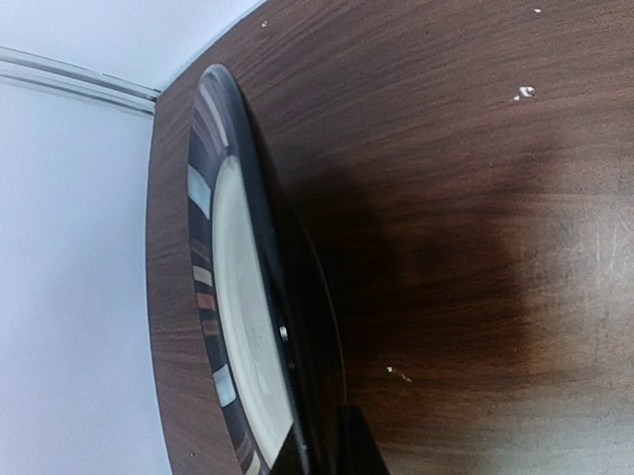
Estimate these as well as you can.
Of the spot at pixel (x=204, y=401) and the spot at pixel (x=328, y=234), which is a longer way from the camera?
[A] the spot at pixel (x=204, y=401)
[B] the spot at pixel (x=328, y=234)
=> A
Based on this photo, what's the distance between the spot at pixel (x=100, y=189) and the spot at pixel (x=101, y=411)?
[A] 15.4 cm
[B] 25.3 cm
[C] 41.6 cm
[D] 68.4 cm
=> B
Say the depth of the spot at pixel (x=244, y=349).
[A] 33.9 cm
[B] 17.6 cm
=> B
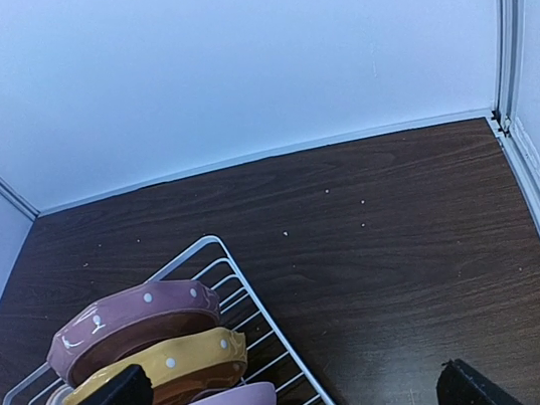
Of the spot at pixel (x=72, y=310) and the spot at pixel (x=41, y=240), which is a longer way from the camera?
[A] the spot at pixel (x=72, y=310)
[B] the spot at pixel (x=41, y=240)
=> B
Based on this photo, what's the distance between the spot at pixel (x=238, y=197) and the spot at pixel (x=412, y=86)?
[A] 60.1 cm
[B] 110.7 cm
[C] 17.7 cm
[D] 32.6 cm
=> D
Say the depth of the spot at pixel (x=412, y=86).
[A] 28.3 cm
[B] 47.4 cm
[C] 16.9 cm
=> B
